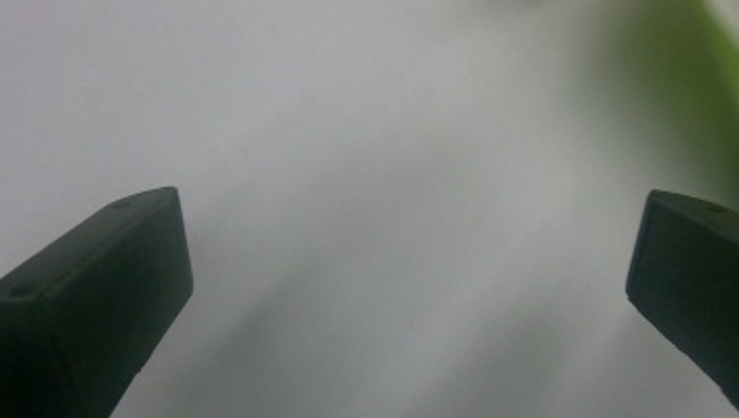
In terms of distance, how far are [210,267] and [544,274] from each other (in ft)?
0.30

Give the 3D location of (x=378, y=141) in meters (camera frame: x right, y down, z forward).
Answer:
(0.003, -0.022, 0.150)

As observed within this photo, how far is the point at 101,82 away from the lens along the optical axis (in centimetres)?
16.5

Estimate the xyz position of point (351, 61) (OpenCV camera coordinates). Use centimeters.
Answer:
(-0.7, -5.5, 17.1)

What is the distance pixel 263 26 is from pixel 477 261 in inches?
4.98

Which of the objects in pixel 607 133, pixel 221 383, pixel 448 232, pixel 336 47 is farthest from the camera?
pixel 336 47

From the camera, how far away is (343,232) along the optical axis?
0.431 ft

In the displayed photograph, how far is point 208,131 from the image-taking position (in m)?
0.15

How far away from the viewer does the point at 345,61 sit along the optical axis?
6.74 inches

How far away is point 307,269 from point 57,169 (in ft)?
0.29

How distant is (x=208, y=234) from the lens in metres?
0.13

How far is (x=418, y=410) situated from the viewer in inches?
4.15

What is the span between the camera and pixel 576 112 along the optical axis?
15.7cm

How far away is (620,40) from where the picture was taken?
179mm

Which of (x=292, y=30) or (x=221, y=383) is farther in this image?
(x=292, y=30)

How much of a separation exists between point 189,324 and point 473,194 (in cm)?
8.8

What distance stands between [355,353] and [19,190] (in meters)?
0.11

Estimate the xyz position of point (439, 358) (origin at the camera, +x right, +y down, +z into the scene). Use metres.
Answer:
(0.018, 0.037, 0.113)

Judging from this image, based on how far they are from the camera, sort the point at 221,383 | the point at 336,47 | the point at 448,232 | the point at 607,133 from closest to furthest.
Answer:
the point at 221,383, the point at 448,232, the point at 607,133, the point at 336,47

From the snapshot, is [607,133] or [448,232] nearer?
[448,232]

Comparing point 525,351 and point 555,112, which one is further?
point 555,112

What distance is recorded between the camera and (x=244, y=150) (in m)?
0.15

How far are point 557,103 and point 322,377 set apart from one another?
0.12 metres
